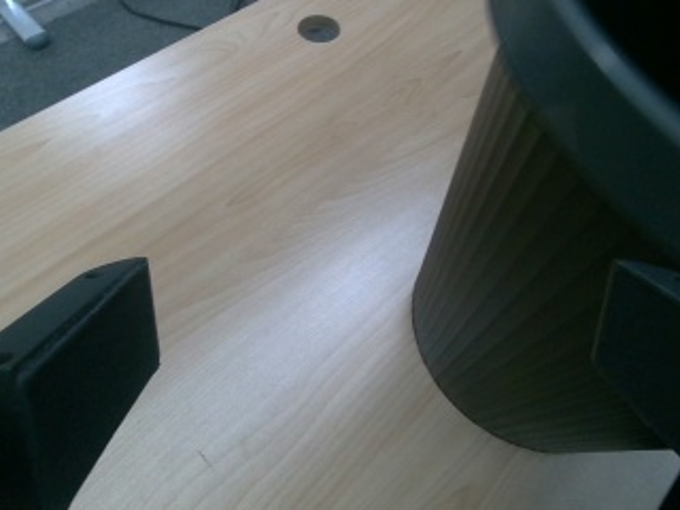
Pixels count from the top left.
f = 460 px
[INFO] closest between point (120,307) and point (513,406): point (120,307)
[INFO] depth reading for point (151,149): 43.2 cm
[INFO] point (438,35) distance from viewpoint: 53.4 cm
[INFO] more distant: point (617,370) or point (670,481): point (670,481)
